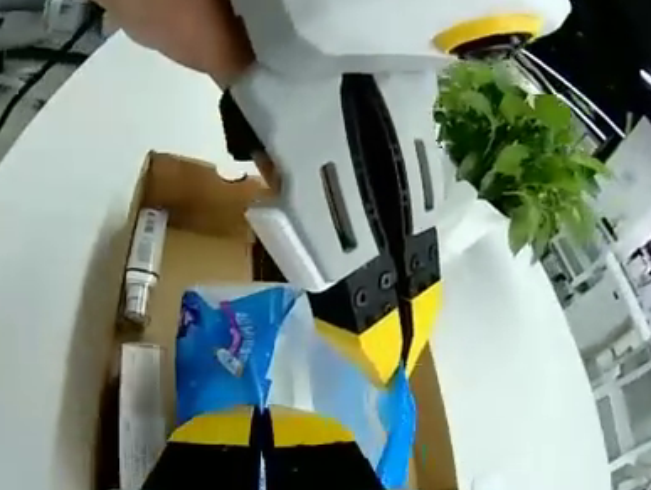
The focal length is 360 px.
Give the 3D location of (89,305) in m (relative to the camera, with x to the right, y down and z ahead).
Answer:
(-0.195, 0.052, 0.246)

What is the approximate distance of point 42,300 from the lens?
0.729 feet

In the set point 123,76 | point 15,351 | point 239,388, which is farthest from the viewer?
point 123,76

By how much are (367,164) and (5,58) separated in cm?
229.1

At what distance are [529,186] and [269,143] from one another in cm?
50.8

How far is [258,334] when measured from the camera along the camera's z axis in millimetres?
125

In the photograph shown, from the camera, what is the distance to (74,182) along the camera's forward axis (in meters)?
0.309

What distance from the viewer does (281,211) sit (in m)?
0.091

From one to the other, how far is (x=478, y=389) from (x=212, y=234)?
0.404 meters

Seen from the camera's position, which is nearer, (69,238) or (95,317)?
(95,317)

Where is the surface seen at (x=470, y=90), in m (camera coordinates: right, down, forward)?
(0.231, -0.233, 0.477)

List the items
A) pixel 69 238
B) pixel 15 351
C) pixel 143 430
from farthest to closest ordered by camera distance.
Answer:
pixel 69 238
pixel 15 351
pixel 143 430

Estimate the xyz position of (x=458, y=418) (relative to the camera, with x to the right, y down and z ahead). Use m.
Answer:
(0.174, 0.211, 0.382)

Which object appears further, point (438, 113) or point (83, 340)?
point (438, 113)

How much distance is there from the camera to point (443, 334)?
18.28 inches

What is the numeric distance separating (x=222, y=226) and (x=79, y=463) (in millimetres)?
260

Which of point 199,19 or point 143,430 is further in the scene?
point 143,430

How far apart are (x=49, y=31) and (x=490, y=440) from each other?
6.637ft

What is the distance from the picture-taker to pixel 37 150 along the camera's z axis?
304 mm

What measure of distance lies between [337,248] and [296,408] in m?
0.061

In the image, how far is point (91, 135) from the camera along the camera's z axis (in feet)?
1.194

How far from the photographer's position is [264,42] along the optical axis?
0.067 m

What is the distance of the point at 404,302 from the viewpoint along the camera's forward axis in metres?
0.126
